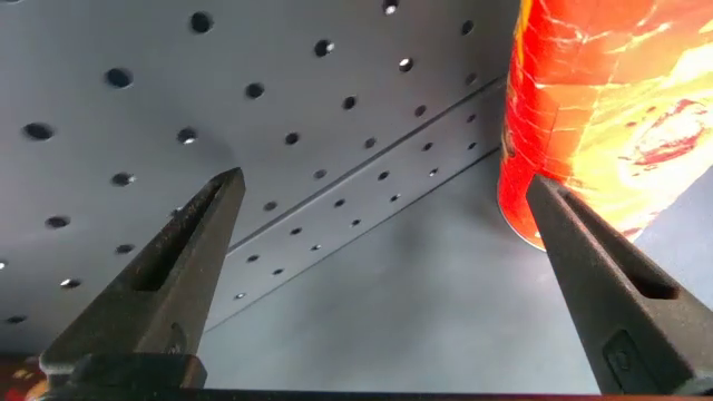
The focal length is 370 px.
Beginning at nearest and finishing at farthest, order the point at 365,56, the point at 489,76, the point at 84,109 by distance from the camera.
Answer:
the point at 84,109 < the point at 365,56 < the point at 489,76

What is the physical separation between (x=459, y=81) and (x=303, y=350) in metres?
0.149

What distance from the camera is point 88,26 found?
0.276ft

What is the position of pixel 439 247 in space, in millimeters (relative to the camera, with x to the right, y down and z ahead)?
(45, 23, 195)

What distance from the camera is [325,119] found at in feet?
0.456

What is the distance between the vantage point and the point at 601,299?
89mm

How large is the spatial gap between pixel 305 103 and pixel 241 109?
0.075ft

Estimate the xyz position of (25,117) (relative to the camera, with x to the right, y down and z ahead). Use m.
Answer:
(-0.085, -0.023, 0.092)

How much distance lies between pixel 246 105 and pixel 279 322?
0.122 meters

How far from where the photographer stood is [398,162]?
17.9 centimetres

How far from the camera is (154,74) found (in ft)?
0.323

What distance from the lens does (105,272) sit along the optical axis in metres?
0.143

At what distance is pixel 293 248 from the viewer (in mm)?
188

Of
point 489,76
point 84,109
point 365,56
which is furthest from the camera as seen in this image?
point 489,76

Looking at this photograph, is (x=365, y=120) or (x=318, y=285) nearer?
(x=365, y=120)

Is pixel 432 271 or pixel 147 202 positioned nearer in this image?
pixel 147 202

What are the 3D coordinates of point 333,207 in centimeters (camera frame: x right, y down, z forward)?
(-1.1, 0.1, 18.1)

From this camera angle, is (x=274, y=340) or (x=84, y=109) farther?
(x=274, y=340)

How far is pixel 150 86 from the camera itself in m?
0.100

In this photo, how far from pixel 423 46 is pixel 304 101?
49mm

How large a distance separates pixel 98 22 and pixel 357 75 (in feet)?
0.250

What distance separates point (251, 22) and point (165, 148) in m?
0.048

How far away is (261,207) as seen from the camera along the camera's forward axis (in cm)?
15.8
